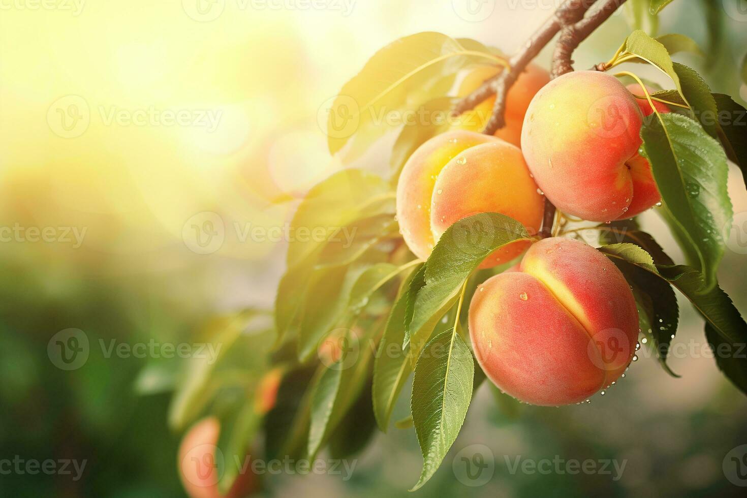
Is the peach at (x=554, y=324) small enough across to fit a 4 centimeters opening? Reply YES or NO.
NO
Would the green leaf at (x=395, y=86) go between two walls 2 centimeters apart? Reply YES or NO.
NO
